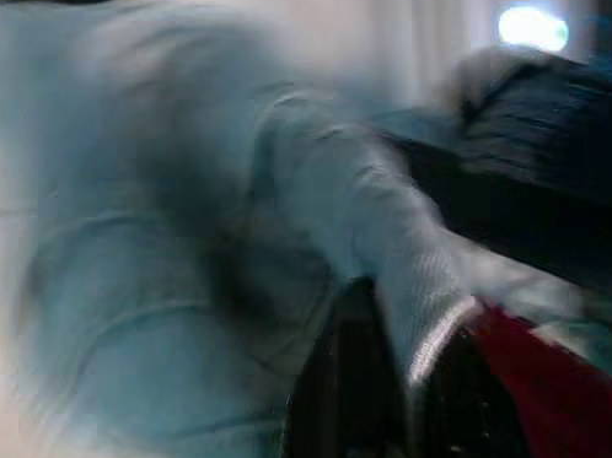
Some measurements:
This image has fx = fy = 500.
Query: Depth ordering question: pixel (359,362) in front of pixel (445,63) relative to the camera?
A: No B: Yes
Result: B
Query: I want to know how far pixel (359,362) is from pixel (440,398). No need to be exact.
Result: 13 mm
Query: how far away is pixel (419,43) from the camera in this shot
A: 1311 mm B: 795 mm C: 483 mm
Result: B
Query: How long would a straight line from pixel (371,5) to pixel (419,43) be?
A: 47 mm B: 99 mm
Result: B
